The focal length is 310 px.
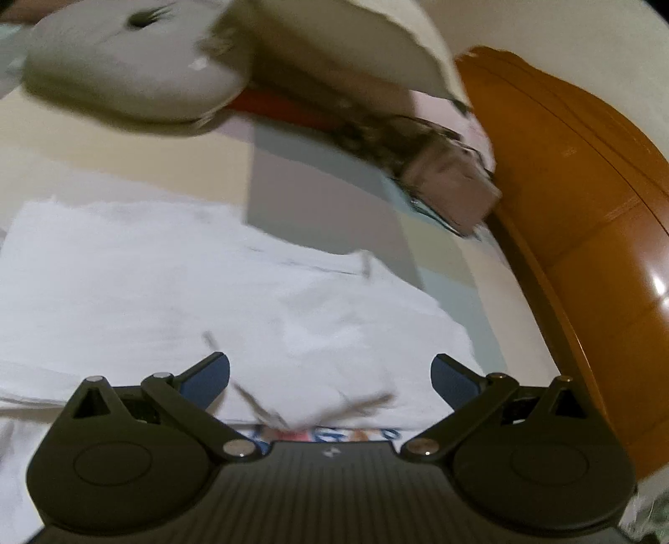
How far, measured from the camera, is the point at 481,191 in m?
0.568

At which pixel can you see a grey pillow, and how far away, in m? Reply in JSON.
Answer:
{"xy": [126, 71], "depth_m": 0.200}

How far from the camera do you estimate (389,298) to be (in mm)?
310

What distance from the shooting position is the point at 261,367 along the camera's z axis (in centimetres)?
18.4

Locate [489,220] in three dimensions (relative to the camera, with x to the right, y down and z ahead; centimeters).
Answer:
(47.9, -18.4, 84.1)

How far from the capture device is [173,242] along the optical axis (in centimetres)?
19.5

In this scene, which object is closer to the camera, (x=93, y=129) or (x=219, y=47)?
(x=93, y=129)

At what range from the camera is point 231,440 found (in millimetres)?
62

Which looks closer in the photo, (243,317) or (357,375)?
(243,317)

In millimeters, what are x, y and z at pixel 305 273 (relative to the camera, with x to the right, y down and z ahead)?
(-21, -7, 259)

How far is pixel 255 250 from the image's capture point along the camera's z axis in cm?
24.1

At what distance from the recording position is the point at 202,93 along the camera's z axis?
0.271 meters

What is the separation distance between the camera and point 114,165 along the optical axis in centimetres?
20.4

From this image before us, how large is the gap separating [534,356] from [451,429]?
608 millimetres

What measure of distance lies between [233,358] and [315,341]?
6.6 centimetres

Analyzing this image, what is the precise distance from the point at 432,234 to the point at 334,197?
224 mm

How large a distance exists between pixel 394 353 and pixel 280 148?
284 mm

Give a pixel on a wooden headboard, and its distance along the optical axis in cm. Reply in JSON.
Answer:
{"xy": [586, 209], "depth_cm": 62.2}

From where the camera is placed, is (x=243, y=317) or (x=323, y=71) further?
(x=323, y=71)
